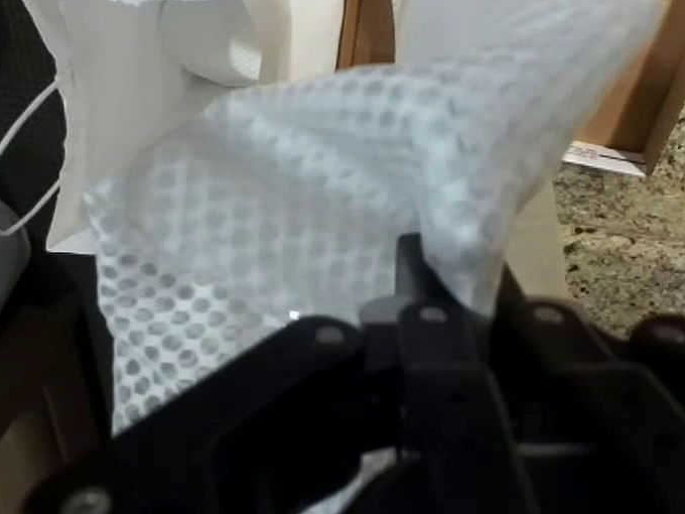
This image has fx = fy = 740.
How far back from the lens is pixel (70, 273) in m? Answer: 2.20 m
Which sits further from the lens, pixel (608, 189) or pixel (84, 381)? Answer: pixel (84, 381)
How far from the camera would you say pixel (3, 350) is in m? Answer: 2.09 m
